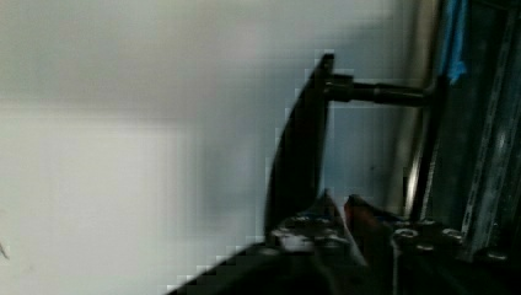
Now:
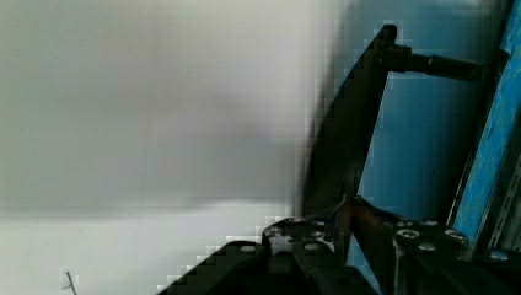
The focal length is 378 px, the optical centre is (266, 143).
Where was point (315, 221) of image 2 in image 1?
on the gripper
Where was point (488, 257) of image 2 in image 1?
on the gripper
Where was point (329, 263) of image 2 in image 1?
on the gripper
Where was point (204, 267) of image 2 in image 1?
on the gripper
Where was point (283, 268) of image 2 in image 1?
on the gripper
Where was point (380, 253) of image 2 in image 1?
on the gripper
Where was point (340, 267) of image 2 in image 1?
on the gripper
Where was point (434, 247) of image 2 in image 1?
on the gripper
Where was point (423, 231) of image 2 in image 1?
on the gripper
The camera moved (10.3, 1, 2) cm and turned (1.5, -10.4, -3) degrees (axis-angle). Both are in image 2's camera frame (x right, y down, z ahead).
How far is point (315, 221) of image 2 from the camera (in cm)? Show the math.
Match in image 1: it moves with the camera, so can't triangulate
Depth ≈ 14.0 cm
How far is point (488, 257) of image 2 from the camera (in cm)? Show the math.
Match in image 1: it moves with the camera, so can't triangulate
Depth ≈ 10.8 cm
